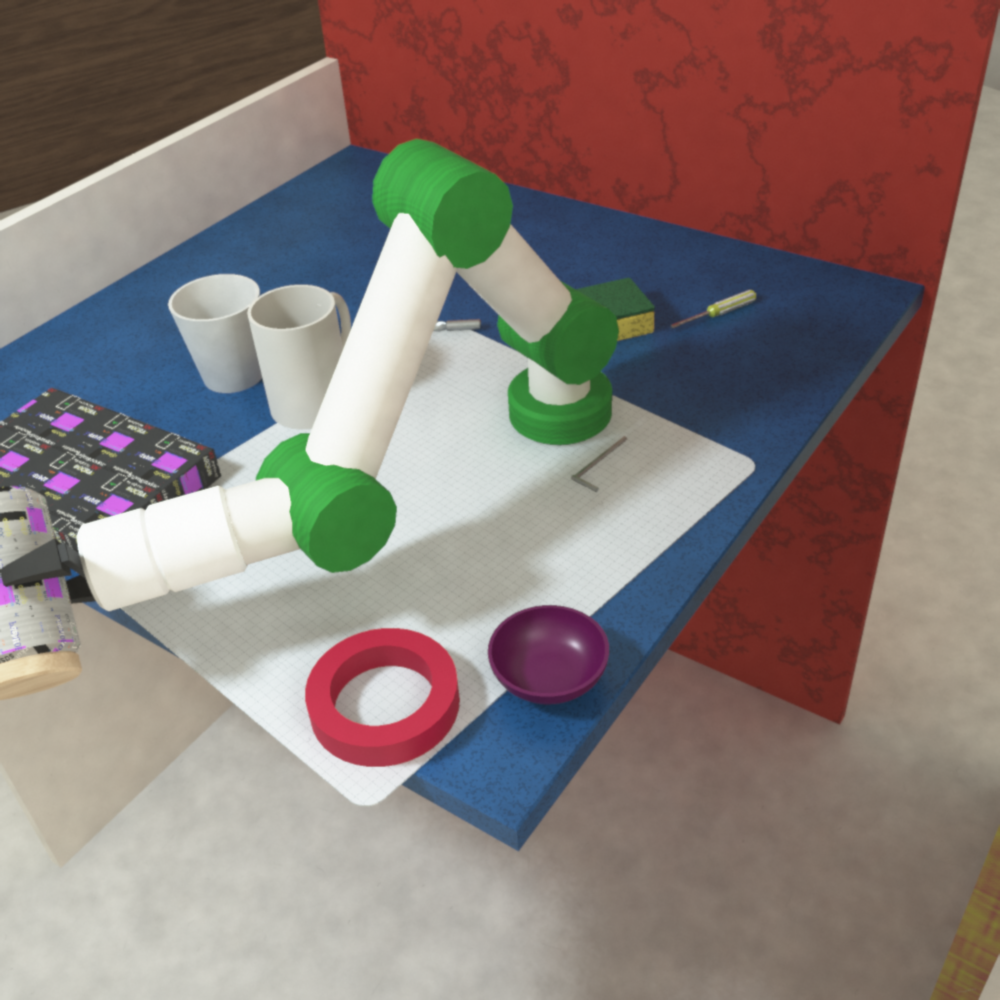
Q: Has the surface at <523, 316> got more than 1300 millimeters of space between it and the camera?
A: no
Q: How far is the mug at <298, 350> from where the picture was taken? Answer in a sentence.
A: From the look of it, the mug at <298, 350> is 1064 millimeters from the camera.
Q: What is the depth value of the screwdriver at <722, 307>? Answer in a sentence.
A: Along the camera's viewing axis, the screwdriver at <722, 307> is 1232 millimeters out.
